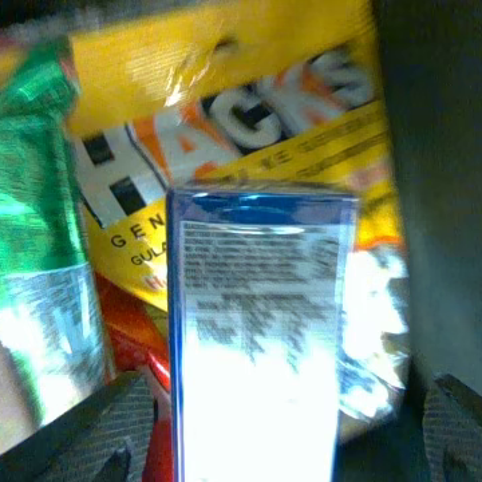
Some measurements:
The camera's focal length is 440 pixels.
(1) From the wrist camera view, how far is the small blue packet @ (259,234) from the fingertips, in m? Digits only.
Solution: 0.039
